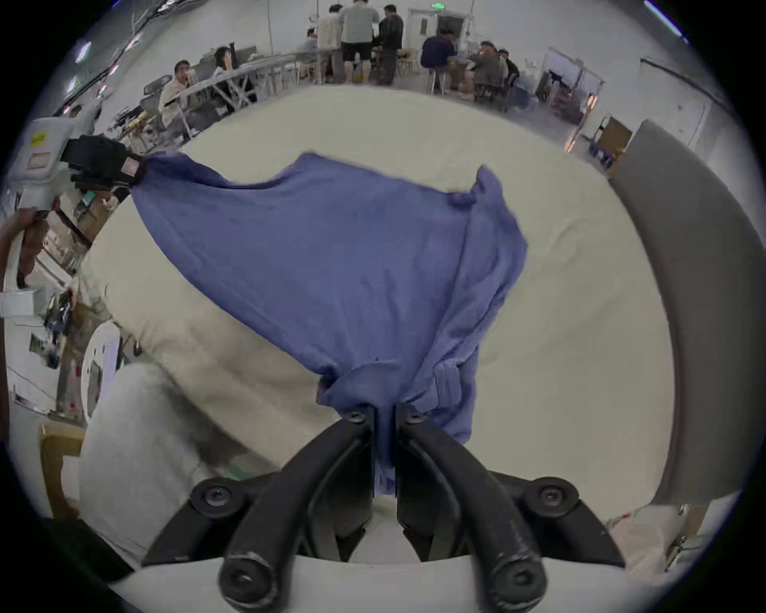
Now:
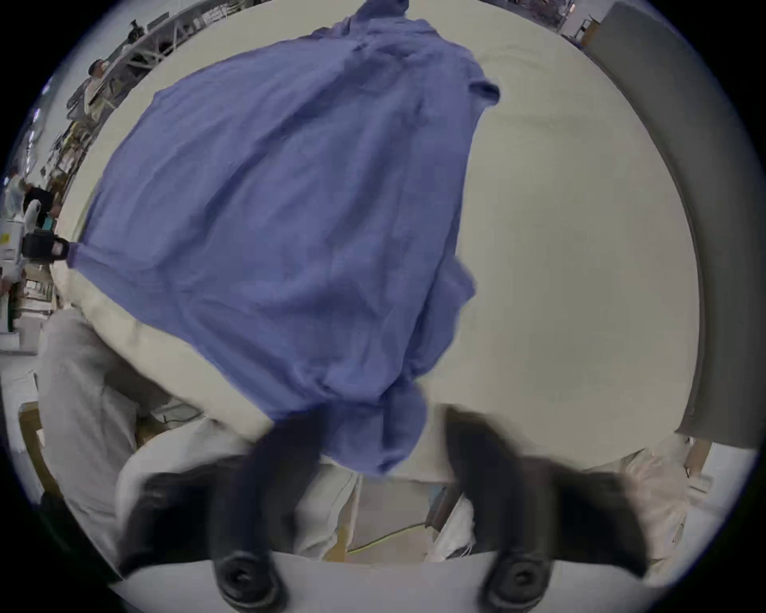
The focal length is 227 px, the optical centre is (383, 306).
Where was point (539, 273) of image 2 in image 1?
[563, 426]
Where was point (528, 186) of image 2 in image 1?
[568, 378]
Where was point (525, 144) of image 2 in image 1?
[573, 351]
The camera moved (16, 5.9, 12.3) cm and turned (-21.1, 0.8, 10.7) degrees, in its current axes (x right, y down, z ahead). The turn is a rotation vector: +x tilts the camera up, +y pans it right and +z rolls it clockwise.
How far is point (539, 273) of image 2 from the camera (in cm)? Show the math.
Same point in image 1: (563, 426)
Lens distortion: too large to triangulate
Depth ≈ 16.6 cm
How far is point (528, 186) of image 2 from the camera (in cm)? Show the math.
Same point in image 1: (568, 378)
Lens distortion: too large to triangulate
Depth ≈ 15.2 cm
